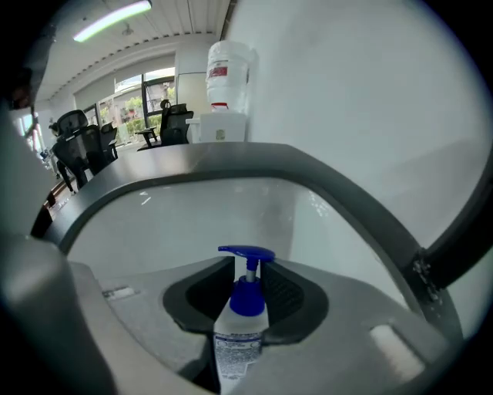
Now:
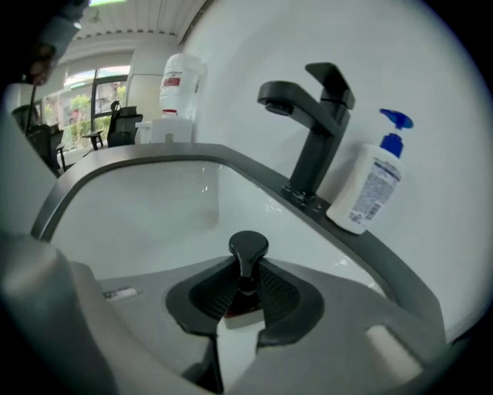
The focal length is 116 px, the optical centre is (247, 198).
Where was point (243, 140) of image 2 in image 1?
[325, 143]
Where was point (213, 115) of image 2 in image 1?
[273, 106]
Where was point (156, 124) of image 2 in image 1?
[205, 120]
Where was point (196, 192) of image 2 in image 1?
[258, 233]
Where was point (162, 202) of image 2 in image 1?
[204, 247]
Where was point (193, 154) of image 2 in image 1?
[256, 167]
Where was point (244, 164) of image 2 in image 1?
[342, 192]
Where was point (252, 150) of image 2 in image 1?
[342, 161]
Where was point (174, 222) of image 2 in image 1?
hidden
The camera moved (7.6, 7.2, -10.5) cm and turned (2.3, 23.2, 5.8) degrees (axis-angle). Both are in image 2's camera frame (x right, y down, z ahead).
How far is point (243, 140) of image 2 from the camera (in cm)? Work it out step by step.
In image 1: (325, 143)
Lens distortion: too large to triangulate
Depth by eye ≈ 37.5 cm
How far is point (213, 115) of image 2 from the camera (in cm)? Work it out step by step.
In image 1: (273, 106)
Lens distortion: too large to triangulate
Depth by eye ≈ 49.4 cm
